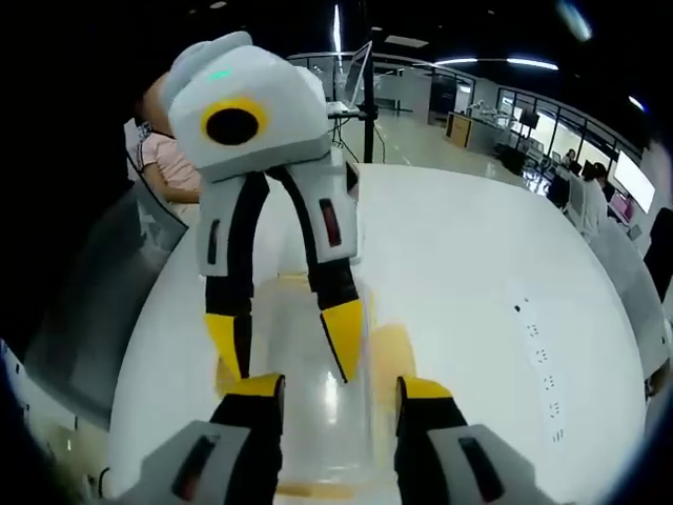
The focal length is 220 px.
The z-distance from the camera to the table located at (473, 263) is 31.1cm.
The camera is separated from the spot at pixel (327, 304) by 11.5cm.
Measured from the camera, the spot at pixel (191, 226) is 39.2cm away.
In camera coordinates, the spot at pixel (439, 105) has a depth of 425.3cm.
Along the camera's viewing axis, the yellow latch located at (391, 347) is 22.5cm out.
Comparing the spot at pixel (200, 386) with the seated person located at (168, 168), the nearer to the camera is the spot at pixel (200, 386).
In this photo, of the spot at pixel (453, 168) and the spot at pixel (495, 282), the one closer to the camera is the spot at pixel (495, 282).
